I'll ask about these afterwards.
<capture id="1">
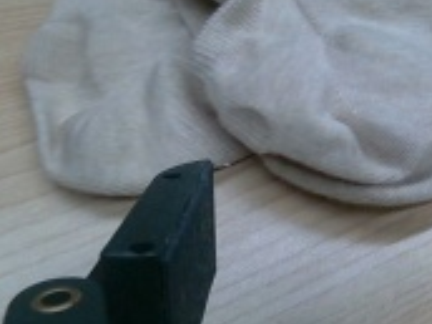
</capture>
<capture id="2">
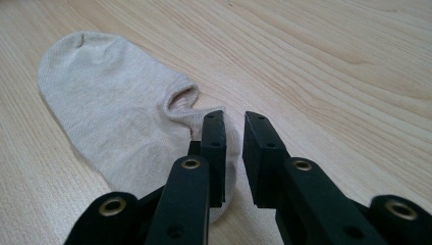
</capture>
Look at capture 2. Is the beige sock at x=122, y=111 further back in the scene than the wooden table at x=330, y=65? nope
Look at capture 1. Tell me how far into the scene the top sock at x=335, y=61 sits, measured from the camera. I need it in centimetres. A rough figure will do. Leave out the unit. 15
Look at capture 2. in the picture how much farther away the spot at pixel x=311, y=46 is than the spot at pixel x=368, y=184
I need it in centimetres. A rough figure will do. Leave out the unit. 7
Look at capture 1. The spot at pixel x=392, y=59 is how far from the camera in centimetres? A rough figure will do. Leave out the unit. 15
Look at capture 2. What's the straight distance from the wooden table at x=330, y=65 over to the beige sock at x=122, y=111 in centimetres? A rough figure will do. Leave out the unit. 16
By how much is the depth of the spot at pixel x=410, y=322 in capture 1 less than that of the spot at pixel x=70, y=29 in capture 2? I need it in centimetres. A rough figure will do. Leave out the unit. 7
